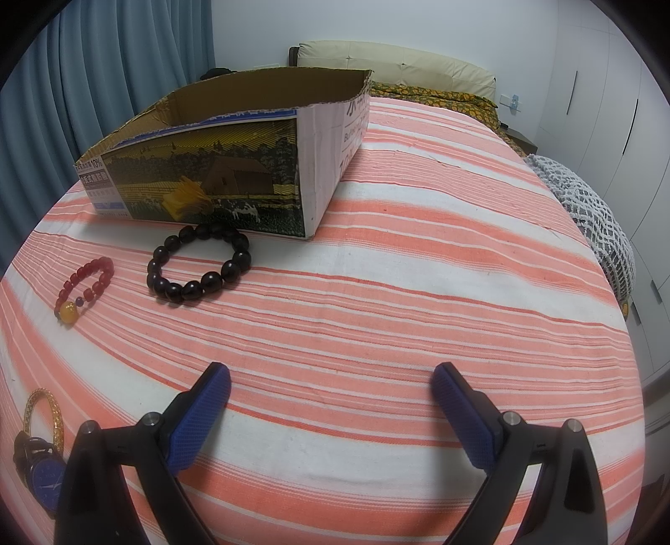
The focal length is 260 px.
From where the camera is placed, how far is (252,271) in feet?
0.493

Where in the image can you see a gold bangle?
(43, 412)

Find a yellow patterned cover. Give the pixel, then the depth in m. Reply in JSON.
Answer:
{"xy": [440, 94], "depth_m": 1.428}

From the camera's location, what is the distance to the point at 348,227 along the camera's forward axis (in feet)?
0.565

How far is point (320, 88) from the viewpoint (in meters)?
0.228

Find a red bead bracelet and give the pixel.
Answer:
(83, 284)

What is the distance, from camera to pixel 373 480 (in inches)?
3.27

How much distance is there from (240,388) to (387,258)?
0.111 m

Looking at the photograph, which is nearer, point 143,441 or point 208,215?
point 143,441

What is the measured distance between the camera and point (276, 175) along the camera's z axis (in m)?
0.131

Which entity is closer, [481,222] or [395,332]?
[395,332]

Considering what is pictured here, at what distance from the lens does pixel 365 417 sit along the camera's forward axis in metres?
0.100

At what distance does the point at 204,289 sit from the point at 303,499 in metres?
0.120

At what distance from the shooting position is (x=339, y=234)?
6.61 inches

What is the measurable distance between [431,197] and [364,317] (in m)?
0.135

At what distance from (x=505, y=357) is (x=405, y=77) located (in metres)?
2.206

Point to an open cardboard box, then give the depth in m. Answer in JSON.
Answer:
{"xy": [235, 126], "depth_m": 0.109}

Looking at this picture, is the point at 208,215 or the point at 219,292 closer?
the point at 219,292

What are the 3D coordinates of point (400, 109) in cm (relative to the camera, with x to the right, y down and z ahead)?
(14.2, -36.0, 40.8)

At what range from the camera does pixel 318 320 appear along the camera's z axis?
0.427 feet

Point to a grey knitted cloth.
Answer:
[586, 210]

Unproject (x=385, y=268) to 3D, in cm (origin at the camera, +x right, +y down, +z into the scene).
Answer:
(3.3, -1.2, 15.0)

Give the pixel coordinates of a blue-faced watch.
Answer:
(41, 478)
